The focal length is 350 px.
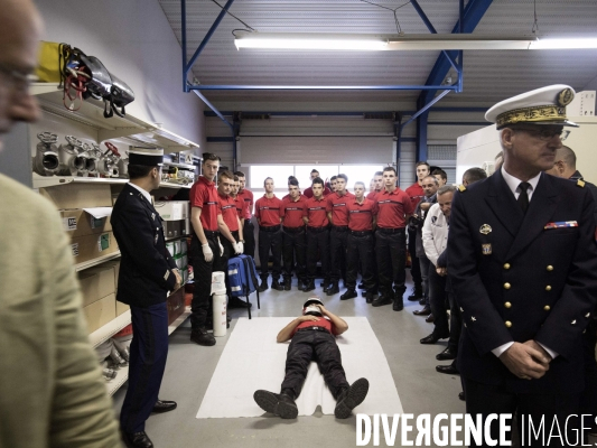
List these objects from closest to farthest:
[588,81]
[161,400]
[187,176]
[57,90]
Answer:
1. [57,90]
2. [161,400]
3. [187,176]
4. [588,81]

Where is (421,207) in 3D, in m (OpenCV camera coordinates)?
(1.59, -0.21, 4.43)

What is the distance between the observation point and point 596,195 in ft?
6.25

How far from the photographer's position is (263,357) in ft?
11.0

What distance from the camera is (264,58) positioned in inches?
285

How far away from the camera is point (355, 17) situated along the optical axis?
6.05 metres

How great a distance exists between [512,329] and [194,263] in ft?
10.7

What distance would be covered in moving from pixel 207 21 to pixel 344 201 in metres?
3.96

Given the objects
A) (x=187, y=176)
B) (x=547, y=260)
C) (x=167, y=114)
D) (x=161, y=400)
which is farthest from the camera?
(x=167, y=114)

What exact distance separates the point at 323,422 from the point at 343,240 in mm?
3932

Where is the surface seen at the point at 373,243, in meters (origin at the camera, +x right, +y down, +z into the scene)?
(1.22, 0.32, 5.64)

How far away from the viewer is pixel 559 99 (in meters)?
1.37

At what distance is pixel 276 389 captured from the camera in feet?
9.22

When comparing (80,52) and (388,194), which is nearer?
(80,52)

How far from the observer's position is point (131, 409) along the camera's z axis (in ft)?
7.31

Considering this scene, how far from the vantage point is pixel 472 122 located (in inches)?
345

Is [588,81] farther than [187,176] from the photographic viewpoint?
Yes

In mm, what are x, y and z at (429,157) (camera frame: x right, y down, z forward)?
(3342, -1695, 8777)

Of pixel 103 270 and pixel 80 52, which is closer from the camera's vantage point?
pixel 80 52

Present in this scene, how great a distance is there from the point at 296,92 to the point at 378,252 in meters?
4.92

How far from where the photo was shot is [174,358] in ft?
11.5

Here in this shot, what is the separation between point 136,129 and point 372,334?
322 cm

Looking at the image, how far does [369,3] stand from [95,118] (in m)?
4.73
